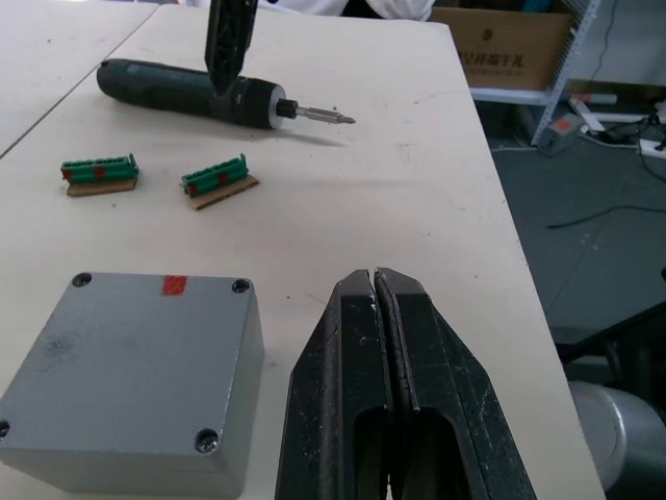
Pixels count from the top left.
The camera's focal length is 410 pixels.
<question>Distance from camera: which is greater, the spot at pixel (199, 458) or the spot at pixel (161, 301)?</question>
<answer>the spot at pixel (161, 301)</answer>
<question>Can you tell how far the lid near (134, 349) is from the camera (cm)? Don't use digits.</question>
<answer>fifteen centimetres</answer>
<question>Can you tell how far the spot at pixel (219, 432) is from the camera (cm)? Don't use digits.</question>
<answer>thirteen centimetres</answer>
